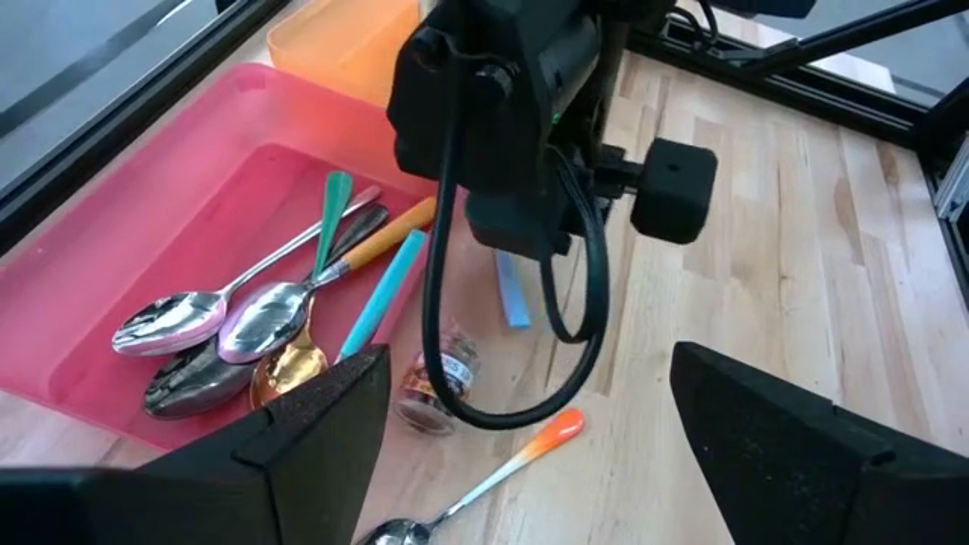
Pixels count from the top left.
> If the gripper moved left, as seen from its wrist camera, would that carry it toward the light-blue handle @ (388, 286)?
yes
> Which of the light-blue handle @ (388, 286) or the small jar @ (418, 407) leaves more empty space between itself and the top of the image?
the small jar
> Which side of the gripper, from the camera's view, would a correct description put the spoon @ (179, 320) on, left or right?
left
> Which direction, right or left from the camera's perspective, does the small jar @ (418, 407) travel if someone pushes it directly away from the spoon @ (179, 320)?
right
